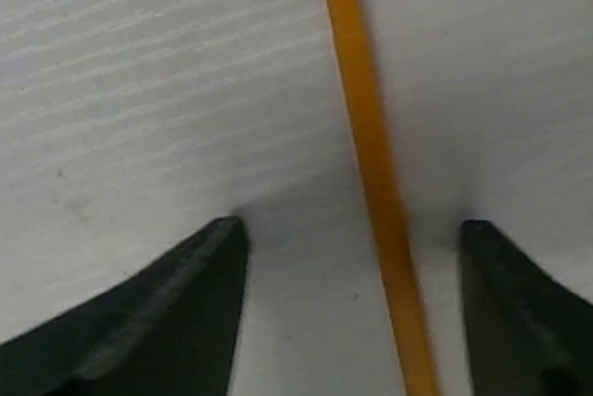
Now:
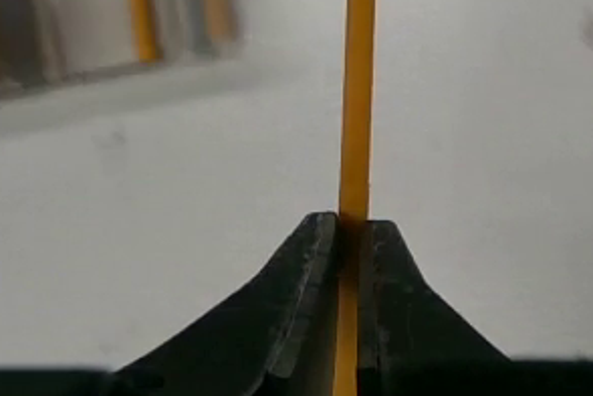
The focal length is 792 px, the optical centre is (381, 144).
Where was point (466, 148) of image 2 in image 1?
out of view
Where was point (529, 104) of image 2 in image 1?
out of view
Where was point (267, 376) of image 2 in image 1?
on the gripper
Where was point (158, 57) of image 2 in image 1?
out of view
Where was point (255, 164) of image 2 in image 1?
out of view
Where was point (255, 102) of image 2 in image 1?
out of view
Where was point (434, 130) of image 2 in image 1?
out of view
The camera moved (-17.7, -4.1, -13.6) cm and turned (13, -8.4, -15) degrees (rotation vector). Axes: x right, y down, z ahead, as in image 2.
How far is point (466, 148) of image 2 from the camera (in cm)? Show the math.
Match in image 1: out of view, so can't triangulate
Depth by eye ≈ 29.3 cm
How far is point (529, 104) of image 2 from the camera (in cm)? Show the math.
Match in image 1: out of view, so can't triangulate
Depth by eye ≈ 28.7 cm
